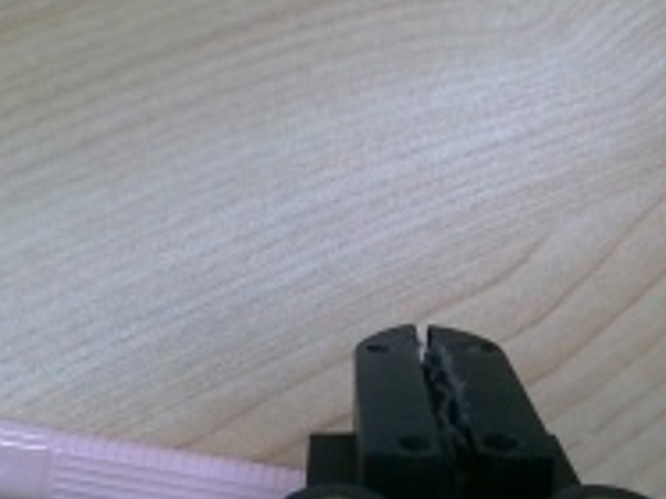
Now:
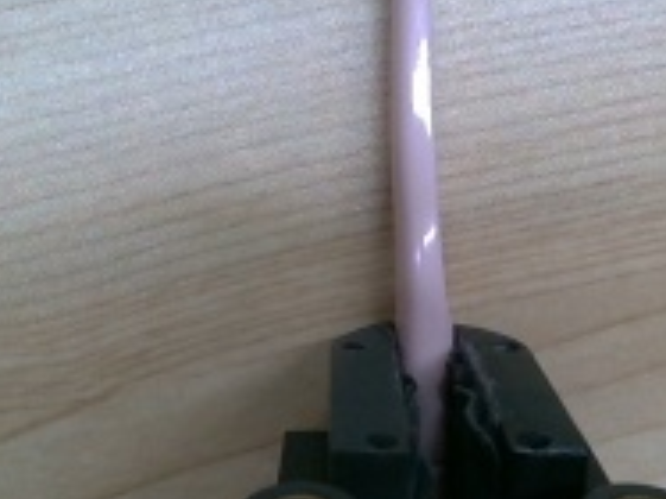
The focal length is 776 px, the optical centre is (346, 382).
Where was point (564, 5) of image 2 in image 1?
out of view
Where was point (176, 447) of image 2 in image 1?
out of view
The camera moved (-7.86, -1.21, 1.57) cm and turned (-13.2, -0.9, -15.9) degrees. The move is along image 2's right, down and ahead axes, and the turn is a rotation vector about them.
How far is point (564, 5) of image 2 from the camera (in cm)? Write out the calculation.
Same point in image 1: out of view, so can't triangulate
Estimated depth ≈ 10.2 cm
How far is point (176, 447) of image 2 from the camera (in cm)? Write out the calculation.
Same point in image 1: out of view, so can't triangulate
Estimated depth ≈ 10.7 cm
